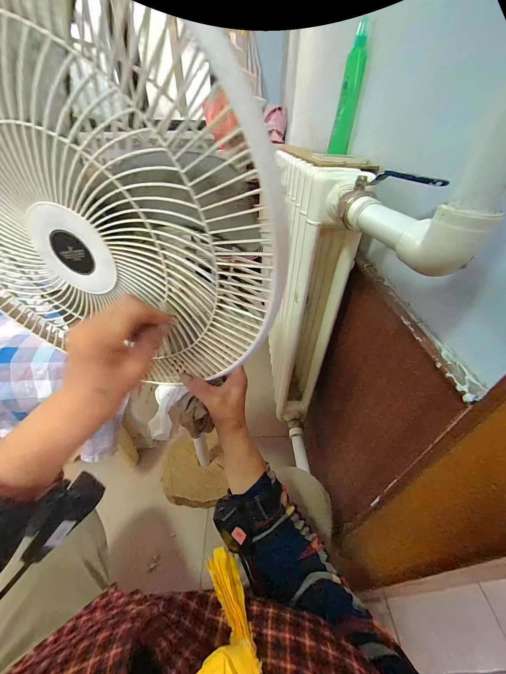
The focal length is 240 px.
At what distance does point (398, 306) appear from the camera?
0.34 m

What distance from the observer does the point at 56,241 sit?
0.756 ft

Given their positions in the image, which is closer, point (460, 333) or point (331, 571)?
point (460, 333)

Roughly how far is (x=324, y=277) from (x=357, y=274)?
0.10 meters

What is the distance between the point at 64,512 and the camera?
224mm

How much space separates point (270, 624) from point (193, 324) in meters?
0.29

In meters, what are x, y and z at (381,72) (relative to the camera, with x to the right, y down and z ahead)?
(0.223, -0.459, 0.425)

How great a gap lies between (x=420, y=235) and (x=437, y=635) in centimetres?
107.0

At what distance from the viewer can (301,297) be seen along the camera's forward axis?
490mm

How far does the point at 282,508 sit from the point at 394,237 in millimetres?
365

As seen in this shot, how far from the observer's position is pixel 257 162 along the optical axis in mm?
150

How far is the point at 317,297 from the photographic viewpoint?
601 mm

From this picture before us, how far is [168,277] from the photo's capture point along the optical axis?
22.8 cm

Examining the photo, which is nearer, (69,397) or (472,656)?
(69,397)

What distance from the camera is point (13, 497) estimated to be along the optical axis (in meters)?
0.19

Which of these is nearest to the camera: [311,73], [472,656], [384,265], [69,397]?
[69,397]

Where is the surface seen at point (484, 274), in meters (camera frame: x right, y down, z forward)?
(0.218, -0.059, 0.231)

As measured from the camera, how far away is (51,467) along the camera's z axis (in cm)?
20.4

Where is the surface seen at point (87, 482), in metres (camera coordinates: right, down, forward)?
(-0.160, 0.142, 0.238)

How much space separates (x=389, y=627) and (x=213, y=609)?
743 millimetres

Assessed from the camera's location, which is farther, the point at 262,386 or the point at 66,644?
the point at 262,386

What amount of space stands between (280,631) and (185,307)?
0.30 meters

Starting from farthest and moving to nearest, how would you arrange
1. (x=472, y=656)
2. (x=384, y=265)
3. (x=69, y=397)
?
(x=472, y=656)
(x=384, y=265)
(x=69, y=397)
